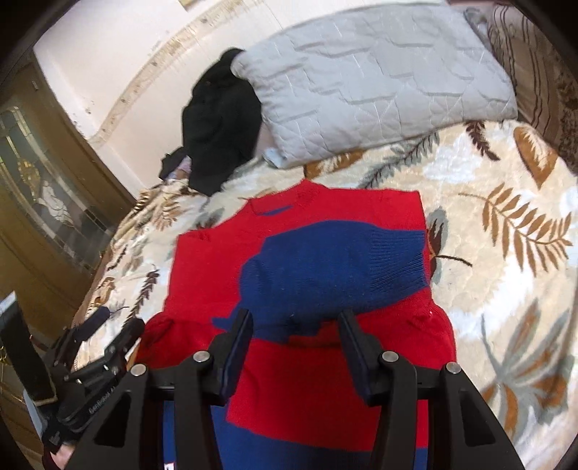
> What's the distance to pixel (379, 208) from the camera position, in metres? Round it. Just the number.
0.25
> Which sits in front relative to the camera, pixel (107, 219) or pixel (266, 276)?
pixel (266, 276)
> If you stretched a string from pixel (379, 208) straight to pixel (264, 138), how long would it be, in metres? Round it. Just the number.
0.40
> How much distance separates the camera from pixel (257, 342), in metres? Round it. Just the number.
0.22
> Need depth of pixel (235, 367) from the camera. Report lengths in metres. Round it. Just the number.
0.08
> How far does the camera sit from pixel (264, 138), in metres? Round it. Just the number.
0.52
